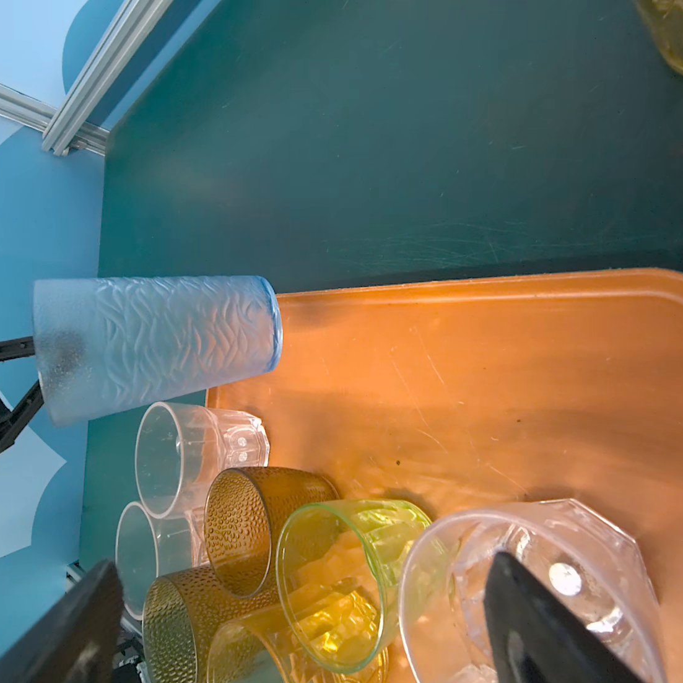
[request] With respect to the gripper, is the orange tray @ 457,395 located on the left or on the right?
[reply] right
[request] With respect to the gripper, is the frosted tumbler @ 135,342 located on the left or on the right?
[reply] left
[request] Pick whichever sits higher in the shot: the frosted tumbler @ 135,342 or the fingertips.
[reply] the frosted tumbler @ 135,342
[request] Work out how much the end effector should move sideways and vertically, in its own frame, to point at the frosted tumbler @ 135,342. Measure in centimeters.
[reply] 9.0 cm left / 2.4 cm down
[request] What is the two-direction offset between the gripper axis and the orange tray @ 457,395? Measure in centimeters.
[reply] 10.2 cm right / 5.4 cm down
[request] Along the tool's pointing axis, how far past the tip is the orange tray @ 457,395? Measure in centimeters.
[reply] 14.9 cm
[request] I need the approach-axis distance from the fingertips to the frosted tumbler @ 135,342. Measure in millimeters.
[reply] 159 mm
